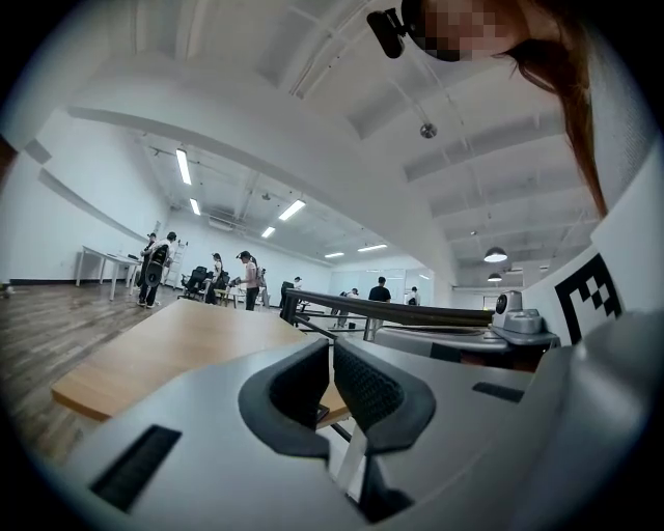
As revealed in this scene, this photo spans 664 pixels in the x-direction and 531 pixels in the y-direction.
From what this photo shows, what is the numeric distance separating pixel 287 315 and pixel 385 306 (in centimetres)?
99.6

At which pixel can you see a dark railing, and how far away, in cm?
(394, 308), 62.3 cm

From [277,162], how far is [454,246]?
671.5 cm

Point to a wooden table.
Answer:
(156, 343)

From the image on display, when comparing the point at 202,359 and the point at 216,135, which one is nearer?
the point at 202,359

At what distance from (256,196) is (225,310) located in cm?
439.2

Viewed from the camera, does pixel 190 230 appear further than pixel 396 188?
Yes

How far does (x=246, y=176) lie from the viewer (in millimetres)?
3495

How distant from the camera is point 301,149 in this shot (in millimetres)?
1647

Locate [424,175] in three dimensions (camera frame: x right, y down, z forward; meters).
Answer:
(2.057, -1.972, 2.930)

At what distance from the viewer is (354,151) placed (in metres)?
2.21

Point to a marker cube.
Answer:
(589, 296)

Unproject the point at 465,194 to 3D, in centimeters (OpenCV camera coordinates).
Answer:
(356.4, -187.4, 326.3)

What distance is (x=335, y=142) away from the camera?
77.93 inches

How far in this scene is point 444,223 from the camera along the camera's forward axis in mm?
4511

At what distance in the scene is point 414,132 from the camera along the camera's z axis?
220.1 centimetres

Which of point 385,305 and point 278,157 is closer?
point 385,305

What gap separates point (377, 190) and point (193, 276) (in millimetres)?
5657

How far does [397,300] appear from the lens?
17.023 ft

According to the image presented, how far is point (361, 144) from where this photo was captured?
2342 mm
